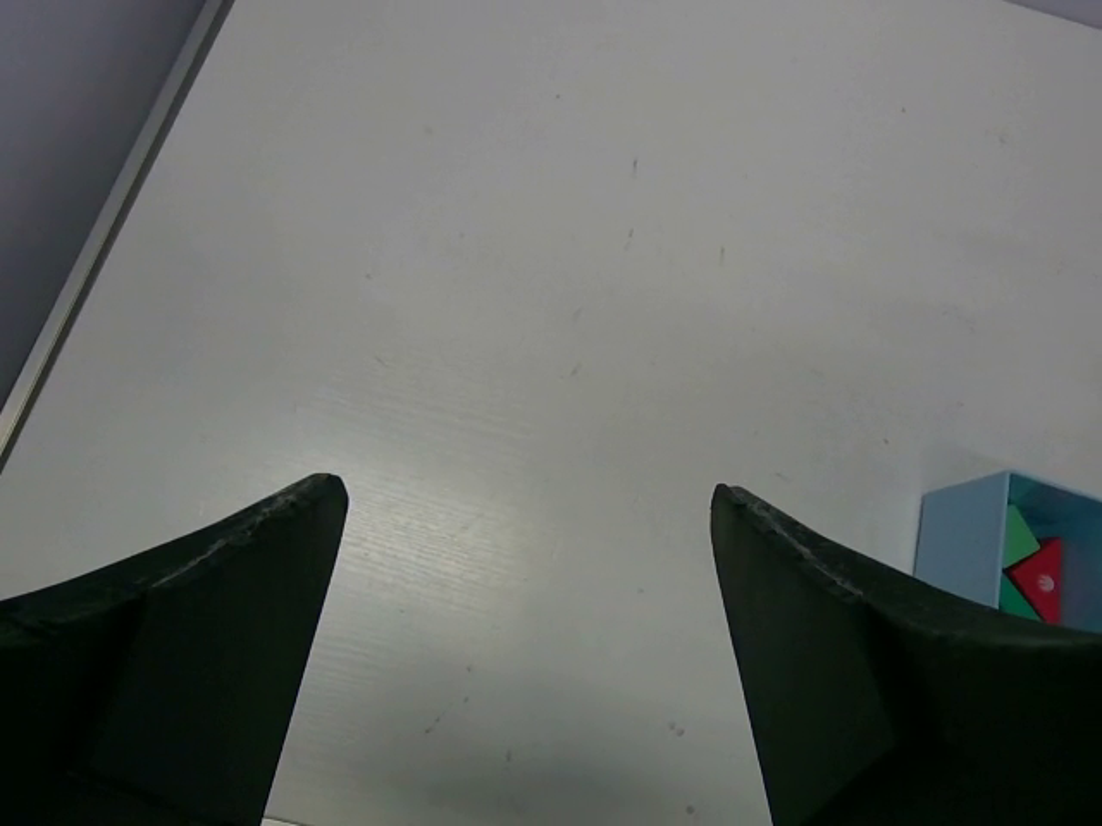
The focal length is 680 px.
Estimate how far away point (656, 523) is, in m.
0.40
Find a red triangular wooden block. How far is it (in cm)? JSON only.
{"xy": [1035, 575], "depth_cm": 38.3}
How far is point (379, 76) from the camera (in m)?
0.46
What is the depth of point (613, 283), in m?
0.44
